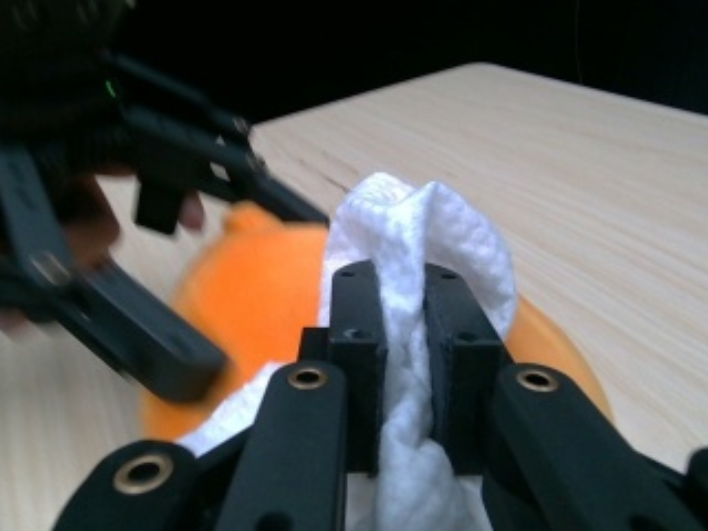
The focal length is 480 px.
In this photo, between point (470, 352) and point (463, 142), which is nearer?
point (470, 352)

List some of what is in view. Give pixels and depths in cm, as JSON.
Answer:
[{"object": "plush", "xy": [253, 299], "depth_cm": 12.8}, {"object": "crumpled white wipe", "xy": [430, 222], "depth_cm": 10.8}]

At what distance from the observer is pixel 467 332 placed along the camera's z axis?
7.6cm

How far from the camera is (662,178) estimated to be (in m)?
0.368

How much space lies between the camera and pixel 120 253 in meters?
0.341

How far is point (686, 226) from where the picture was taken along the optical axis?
1.029 ft

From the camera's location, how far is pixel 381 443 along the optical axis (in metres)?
0.077

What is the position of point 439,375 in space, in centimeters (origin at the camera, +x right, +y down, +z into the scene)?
(1.4, 1.8, 7.9)

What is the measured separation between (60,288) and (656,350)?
0.249 metres

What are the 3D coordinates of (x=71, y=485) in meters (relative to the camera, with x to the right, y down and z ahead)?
(-0.118, 0.092, 0.198)

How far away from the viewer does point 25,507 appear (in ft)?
0.629

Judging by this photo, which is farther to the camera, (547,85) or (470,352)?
(547,85)

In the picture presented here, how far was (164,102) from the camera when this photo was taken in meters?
0.181

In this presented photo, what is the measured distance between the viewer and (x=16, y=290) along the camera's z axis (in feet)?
0.366

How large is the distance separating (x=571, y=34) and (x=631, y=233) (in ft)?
4.375

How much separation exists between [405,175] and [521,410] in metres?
0.353

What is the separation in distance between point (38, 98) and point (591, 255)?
290 mm

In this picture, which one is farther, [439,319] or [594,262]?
[594,262]
